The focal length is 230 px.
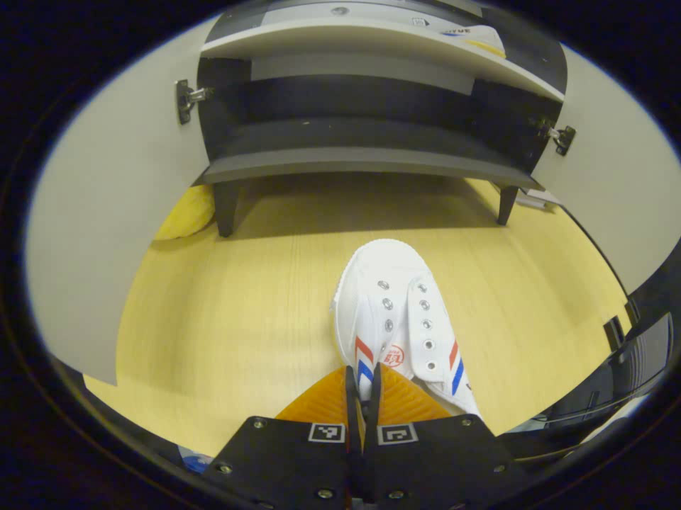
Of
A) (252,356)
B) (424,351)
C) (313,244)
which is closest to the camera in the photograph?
(424,351)

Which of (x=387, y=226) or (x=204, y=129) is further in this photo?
(x=387, y=226)

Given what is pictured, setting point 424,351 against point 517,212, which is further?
point 517,212

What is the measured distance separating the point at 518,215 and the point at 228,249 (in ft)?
1.550

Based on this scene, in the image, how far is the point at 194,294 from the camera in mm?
212

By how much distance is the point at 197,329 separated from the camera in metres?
0.186

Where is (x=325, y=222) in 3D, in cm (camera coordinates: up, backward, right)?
(4.6, -28.3, -1.9)

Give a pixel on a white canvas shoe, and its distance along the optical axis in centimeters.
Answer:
(399, 319), 13.9 centimeters

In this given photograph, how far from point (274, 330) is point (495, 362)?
0.217 m

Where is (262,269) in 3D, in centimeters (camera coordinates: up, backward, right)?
(-1.8, -23.7, -8.5)

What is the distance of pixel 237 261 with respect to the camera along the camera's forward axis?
9.62 inches

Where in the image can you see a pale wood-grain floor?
(250, 297)

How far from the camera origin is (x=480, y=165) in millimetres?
213

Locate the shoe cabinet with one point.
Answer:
[363, 152]

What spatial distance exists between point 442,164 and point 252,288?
241 mm

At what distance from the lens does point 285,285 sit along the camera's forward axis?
0.225 m

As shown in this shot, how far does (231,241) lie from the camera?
26.3 centimetres

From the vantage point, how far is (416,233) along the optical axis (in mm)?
273

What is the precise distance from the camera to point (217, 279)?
0.227 meters

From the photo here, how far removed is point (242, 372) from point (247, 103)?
1.475ft
